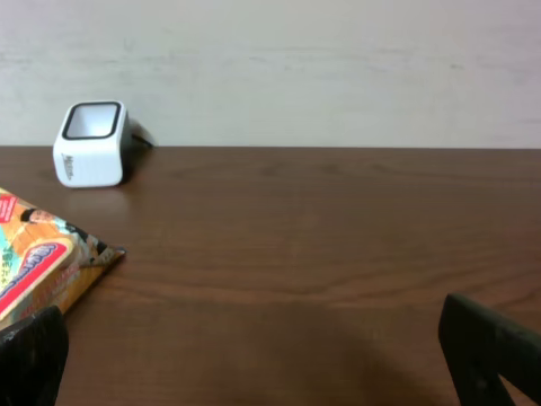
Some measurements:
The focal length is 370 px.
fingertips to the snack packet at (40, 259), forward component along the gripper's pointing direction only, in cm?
17.0 centimeters
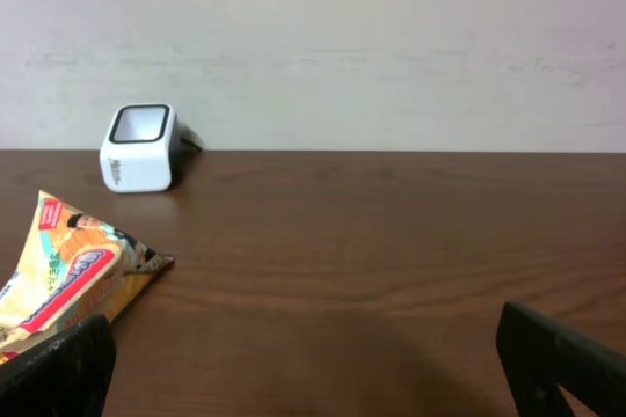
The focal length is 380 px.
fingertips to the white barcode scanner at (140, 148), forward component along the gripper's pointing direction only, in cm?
38.0 centimeters
